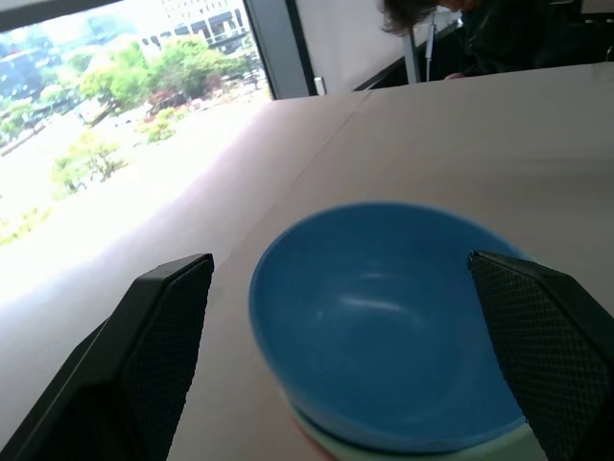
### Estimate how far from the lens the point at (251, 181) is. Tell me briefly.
49.3 cm, roughly.

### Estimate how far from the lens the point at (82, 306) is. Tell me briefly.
36.4 cm, roughly.

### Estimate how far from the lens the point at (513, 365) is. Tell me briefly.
8.2 cm, roughly.

